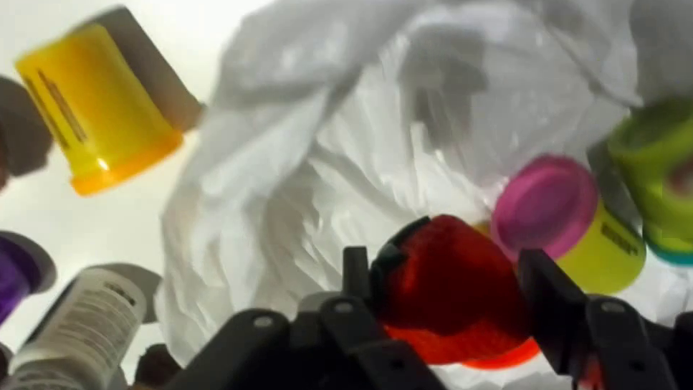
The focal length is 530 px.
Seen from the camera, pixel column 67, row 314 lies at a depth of 0.27 m.
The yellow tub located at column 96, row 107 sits 0.21 m from the camera.
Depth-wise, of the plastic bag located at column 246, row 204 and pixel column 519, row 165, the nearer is the plastic bag located at column 246, row 204.
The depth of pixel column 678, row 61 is 0.21 m.
